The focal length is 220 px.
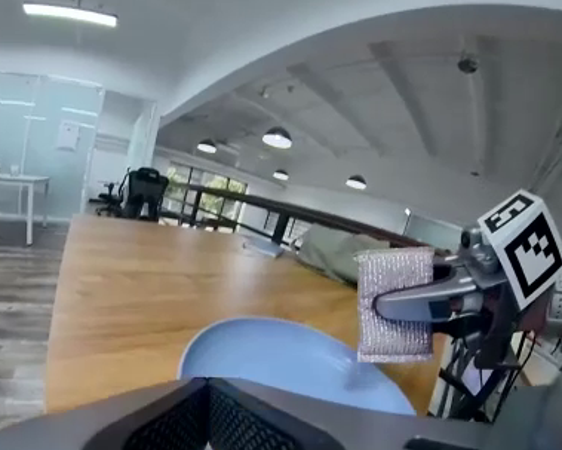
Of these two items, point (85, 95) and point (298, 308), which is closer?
point (298, 308)

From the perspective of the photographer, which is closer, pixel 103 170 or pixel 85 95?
pixel 85 95

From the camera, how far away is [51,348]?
113 mm

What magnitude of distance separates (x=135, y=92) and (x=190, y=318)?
13.941 feet

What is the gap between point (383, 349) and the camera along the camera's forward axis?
226 millimetres

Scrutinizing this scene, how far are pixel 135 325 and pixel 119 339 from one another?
0.03m

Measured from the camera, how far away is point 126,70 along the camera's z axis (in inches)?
111.42

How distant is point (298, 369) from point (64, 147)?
415.4cm

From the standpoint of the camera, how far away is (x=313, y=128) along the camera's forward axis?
5.69 metres

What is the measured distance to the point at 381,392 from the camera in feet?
0.71

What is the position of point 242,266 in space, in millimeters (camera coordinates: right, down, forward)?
(-105, 115, 611)

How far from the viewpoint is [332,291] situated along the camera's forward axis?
66.3 centimetres

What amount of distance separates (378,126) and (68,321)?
19.225ft

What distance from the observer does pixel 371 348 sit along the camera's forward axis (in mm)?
229

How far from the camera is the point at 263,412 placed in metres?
0.06

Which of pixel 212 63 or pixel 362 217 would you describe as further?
pixel 362 217

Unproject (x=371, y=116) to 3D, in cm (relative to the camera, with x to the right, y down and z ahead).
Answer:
(194.1, -225.5, 469.2)

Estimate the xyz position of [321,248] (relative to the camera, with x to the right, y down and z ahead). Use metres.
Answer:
(0.156, 0.089, 0.888)

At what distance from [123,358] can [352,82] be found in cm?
469.8

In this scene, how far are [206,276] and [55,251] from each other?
98.06 inches

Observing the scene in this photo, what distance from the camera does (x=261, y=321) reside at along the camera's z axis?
27.5 cm

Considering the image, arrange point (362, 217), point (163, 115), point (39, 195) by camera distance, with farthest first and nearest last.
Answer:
point (362, 217)
point (163, 115)
point (39, 195)

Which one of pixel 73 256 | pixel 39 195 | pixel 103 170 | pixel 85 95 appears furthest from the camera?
pixel 103 170
